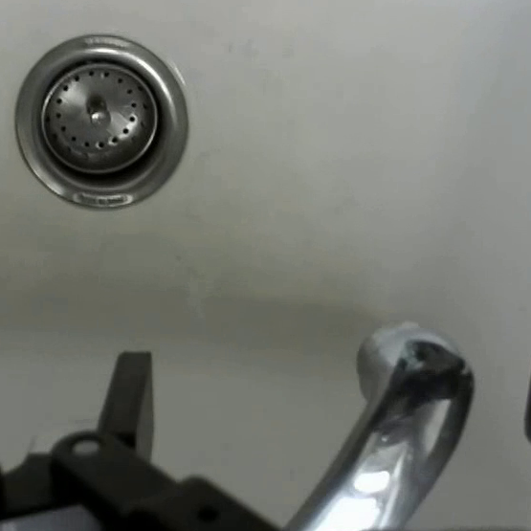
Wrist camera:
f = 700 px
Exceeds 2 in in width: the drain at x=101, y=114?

Yes.

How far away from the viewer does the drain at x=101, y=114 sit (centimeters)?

Roughly 48.8 cm.

